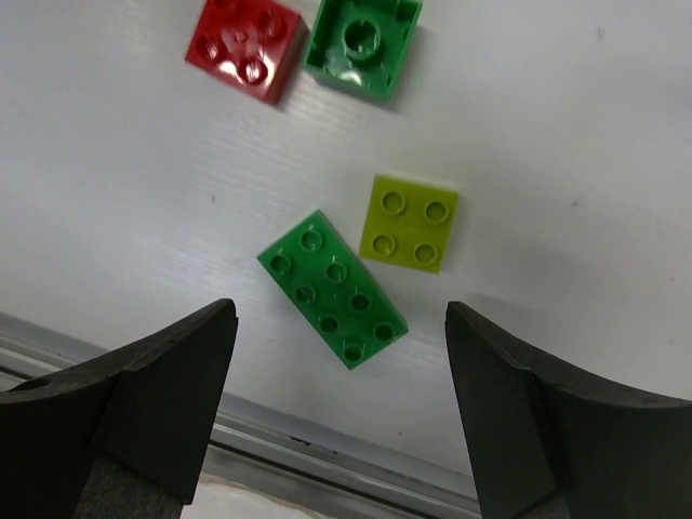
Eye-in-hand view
Along whichever side is longest, how long is the green brick seen at (310, 262)?
6.3cm
Could you tell me the width of the yellow-green brick seen at (407, 231)?
3.1cm
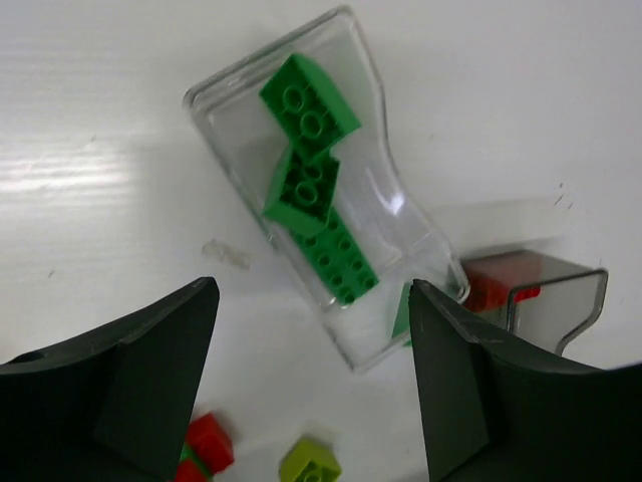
Could you tell me the width of the green lego seen at (304, 99)?
3.4cm
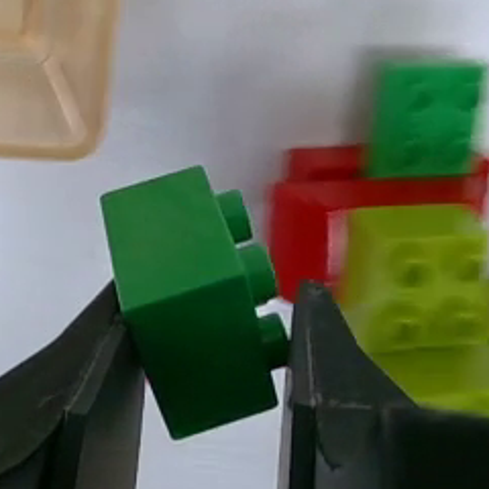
Could you tell me the width of the yellow-green lego seen at (414, 257)?
3.5cm
